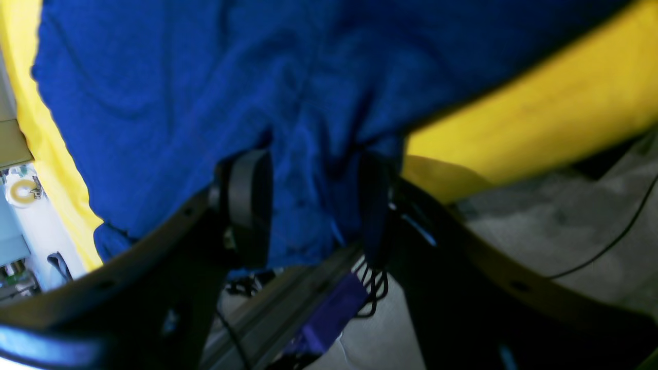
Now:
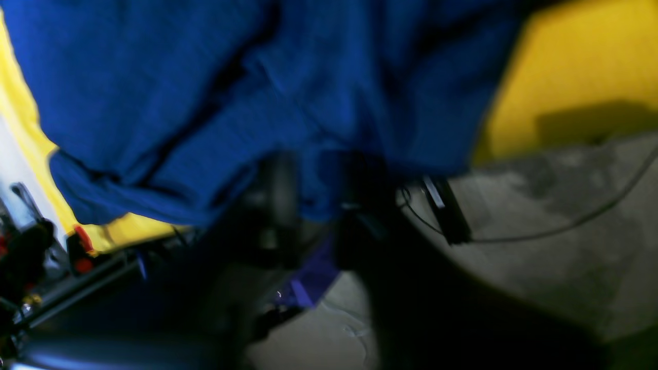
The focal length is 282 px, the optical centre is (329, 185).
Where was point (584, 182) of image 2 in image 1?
[594, 215]
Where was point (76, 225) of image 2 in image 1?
hidden
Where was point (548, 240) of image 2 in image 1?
[573, 279]
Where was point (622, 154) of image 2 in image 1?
[624, 185]
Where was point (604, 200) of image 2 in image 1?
[619, 232]
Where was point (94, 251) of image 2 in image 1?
hidden
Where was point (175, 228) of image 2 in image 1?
hidden
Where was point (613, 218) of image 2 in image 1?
[633, 250]
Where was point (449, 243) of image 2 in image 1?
hidden
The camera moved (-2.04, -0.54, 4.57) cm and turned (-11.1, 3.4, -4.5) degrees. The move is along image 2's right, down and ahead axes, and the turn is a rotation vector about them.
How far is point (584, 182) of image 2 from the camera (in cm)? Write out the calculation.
Match in image 1: (594, 215)
Lens distortion: small
Corrected for the turn = (594, 215) rotated by (11.1, -3.4, 4.5) degrees = (561, 179)
Shift in x = 561 - 584 = -23 px
Pixels from centre = 561 - 329 = 232 px
Depth = (focal length * move right - pixels from centre * move ahead) / shift = (282 * (-2.04) - 232 * 4.57) / (-23) = (-575.28 - 1060.24) / (-23) = -1635.52 / (-23) = 71.1 cm
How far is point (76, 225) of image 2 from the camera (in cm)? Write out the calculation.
Match in image 1: hidden, so can't triangulate
Depth: about 47.2 cm
